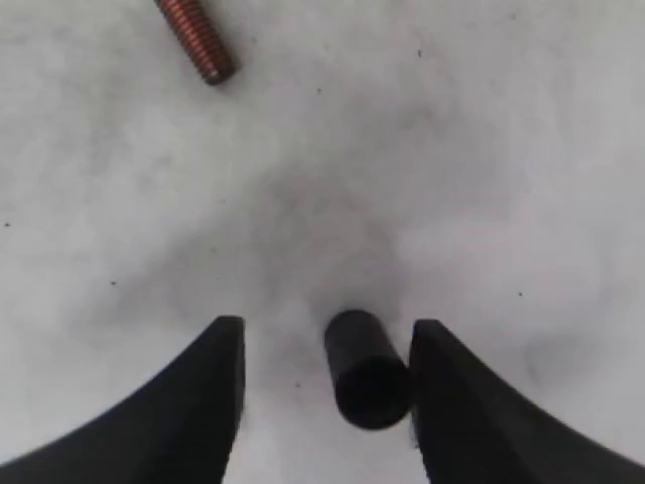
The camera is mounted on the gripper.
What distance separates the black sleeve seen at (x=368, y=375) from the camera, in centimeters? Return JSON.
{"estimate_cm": 11.4}
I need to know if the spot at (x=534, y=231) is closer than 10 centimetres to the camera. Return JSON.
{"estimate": false}
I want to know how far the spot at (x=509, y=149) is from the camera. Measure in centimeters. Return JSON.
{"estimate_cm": 14.2}
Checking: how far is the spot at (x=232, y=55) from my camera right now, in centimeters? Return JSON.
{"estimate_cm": 13.3}
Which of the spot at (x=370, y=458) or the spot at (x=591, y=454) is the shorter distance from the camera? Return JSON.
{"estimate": "spot at (x=591, y=454)"}
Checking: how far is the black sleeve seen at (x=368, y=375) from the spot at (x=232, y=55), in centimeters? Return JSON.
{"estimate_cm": 8.8}
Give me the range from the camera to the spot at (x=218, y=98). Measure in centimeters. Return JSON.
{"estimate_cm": 13.4}
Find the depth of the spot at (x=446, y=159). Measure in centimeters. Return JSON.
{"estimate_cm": 14.1}
